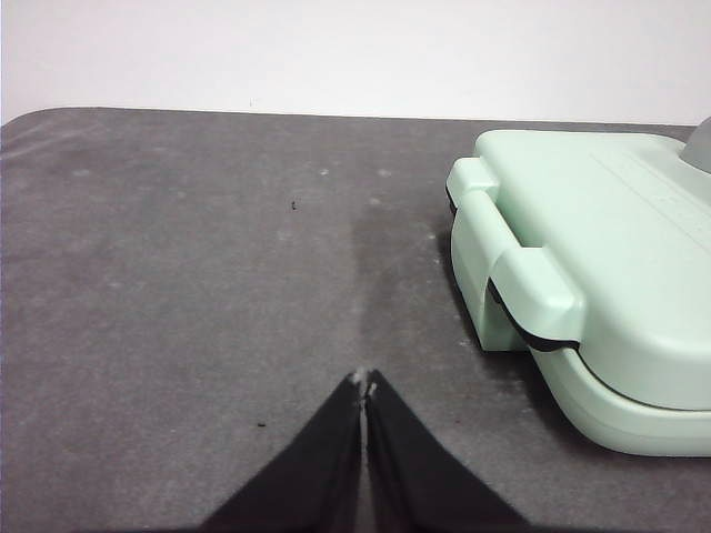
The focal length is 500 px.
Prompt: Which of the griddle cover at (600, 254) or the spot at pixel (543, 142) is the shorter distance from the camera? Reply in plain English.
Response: The griddle cover at (600, 254), it seems.

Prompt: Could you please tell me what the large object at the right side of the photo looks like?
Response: A pale green lidded case or appliance

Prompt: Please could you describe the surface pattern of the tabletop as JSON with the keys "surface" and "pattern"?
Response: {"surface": "tabletop", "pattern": "mottled"}

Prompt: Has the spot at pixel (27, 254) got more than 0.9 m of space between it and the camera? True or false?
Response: False

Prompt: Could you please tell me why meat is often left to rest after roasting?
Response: To help it keep its juices

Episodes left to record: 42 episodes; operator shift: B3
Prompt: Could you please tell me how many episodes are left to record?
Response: There are 42 episodes left to record.

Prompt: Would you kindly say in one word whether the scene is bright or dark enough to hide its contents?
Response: Bright

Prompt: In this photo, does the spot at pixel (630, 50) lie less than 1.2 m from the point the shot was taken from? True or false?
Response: True

